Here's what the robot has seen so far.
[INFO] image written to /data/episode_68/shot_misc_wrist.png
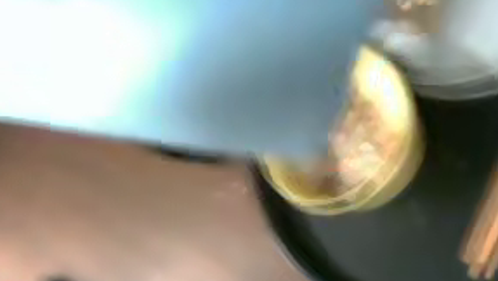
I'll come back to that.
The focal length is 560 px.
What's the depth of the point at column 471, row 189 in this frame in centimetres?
36.5
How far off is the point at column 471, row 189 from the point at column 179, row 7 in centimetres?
28.4
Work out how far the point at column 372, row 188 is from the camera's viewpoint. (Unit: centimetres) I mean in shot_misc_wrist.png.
38.0
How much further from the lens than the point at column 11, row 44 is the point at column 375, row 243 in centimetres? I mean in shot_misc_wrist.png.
25.4
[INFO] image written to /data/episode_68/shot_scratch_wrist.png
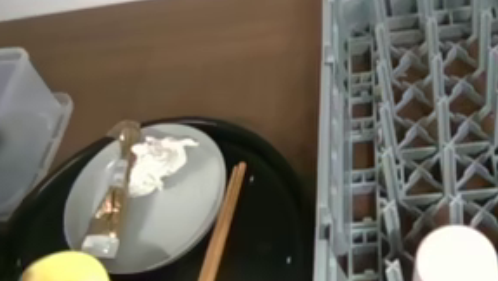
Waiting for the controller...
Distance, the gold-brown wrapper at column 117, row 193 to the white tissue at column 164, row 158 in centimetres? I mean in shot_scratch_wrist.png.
6.1
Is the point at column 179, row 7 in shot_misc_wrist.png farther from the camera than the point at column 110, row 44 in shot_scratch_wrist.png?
nope
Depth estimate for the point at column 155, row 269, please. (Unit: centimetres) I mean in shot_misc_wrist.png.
55.4
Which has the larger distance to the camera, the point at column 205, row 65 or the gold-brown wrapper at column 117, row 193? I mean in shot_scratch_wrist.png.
point at column 205, row 65
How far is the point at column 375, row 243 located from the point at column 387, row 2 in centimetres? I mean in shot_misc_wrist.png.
18.1
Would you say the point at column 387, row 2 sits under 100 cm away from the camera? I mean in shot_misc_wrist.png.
yep
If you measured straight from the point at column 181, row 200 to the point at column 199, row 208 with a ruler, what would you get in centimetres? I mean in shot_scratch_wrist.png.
2.6
